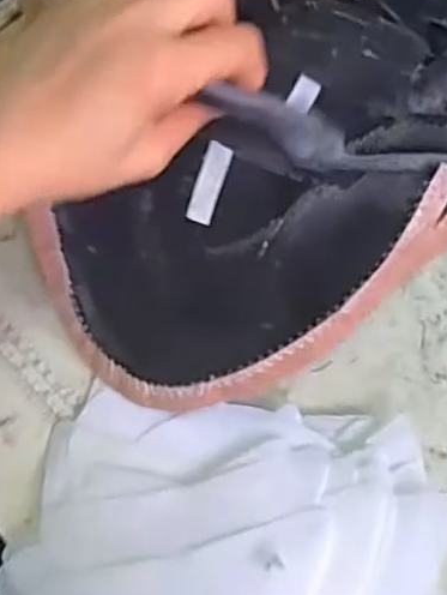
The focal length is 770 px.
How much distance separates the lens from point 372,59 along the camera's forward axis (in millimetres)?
428

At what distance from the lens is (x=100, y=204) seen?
0.438m

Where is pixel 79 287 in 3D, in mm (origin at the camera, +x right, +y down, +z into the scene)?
(-84, -7, 455)

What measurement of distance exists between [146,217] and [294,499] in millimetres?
171

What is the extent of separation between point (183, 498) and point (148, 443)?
1.54 inches

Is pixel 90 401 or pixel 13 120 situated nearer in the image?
pixel 13 120

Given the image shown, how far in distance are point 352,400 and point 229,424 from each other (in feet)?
0.232

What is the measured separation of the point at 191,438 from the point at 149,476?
1.15 inches

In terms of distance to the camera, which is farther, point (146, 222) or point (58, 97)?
point (146, 222)

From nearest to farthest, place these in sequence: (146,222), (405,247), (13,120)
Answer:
(13,120) < (405,247) < (146,222)

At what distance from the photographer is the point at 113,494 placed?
1.367 ft

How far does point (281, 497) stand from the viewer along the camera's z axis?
0.396 metres

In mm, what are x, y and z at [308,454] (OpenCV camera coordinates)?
(45, 82, 411)

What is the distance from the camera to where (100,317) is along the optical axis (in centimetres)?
45.1

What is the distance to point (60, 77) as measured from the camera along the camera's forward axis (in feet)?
0.967

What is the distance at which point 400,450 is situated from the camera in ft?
1.340

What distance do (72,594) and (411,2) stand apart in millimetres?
400

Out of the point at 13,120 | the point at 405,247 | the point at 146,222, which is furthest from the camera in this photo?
the point at 146,222

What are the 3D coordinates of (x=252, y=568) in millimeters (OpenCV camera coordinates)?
(14, 126, 374)

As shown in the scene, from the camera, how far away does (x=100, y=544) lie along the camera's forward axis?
1.315 ft

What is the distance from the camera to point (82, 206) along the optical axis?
44.1 cm

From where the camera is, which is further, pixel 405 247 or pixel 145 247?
pixel 145 247

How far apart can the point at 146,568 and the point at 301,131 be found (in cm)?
22.3
